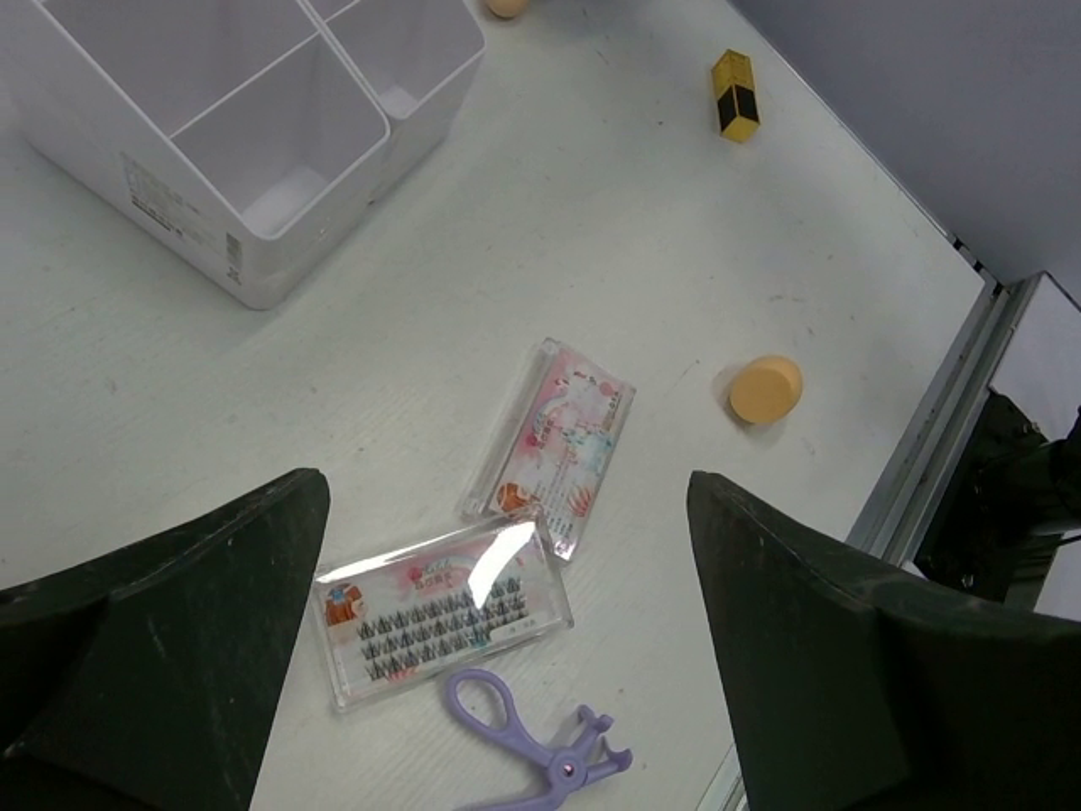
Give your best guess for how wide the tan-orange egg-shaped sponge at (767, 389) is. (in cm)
approx. 4.3cm
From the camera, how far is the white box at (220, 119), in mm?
approx. 274mm
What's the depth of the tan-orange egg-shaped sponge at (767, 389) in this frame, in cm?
approx. 41.8cm
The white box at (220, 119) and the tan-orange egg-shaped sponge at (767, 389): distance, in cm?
approx. 33.2cm
